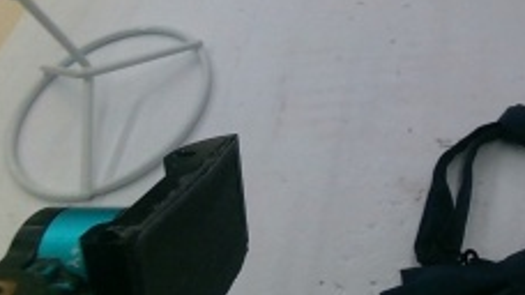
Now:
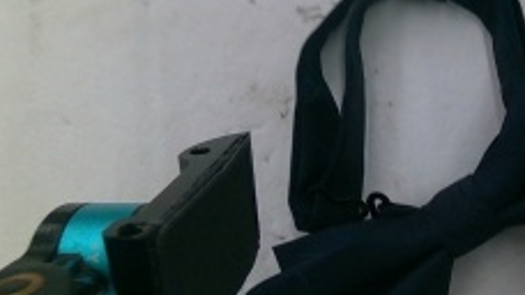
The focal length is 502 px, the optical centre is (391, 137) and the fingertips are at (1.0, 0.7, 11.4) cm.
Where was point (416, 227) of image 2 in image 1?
[493, 270]
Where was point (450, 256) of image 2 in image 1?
[513, 294]
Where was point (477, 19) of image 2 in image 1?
out of view
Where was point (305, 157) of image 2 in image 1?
[429, 221]
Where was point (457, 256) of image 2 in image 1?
out of view
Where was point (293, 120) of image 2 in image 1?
[425, 203]
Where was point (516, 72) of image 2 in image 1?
out of view
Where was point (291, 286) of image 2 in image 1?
[408, 294]
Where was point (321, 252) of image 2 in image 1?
[430, 276]
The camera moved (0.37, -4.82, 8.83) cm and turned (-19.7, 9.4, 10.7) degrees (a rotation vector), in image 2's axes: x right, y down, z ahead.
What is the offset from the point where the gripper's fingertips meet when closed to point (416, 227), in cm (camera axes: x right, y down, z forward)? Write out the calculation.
In image 1: (493, 270)
Lens distortion: small
Corrected for the turn = (493, 270) rotated by (19.7, -9.4, -10.7) degrees = (413, 81)
Parallax in y = 81 - 227 = -146 px
Pixels from centre = 81 - 137 = -56 px
Depth = (focal length * move down - pixels from centre * move ahead) / parallax = (502 * (-4.82) - (-56) * 8.83) / (-146) = (-2419.64 - (-494.48)) / (-146) = -1925.16 / (-146) = 13.2 cm
Right of the camera = (x - centre x) * depth / focal length = (416 - 391) * 13.2 / 502 = 0.7 cm
Down from the camera = (y - centre y) * depth / focal length = (227 - 137) * 13.2 / 502 = 2.4 cm
Offset = (right, down, depth) - fingertips = (0.7, 2.4, 13.2) - (1.0, 0.7, 11.4) = (-0.3, 1.7, 1.8) cm
Between the fingers? no
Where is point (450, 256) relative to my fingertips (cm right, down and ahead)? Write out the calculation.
In image 1: (513, 294)
Lens distortion: small
Corrected for the turn = (513, 294) rotated by (19.7, -9.4, -10.7) degrees = (435, 99)
Parallax in y = 99 - 256 = -157 px
Pixels from centre = 99 - 137 = -38 px
Depth = (focal length * move down - pixels from centre * move ahead) / parallax = (502 * (-4.82) - (-38) * 8.83) / (-157) = (-2419.64 - (-335.54)) / (-157) = -2084.1 / (-157) = 13.3 cm
Right of the camera = (x - centre x) * depth / focal length = (450 - 391) * 13.3 / 502 = 1.6 cm
Down from the camera = (y - centre y) * depth / focal length = (256 - 137) * 13.3 / 502 = 3.2 cm
Offset = (right, down, depth) - fingertips = (1.6, 3.2, 13.3) - (1.0, 0.7, 11.4) = (0.6, 2.5, 1.9) cm
Between the fingers? no
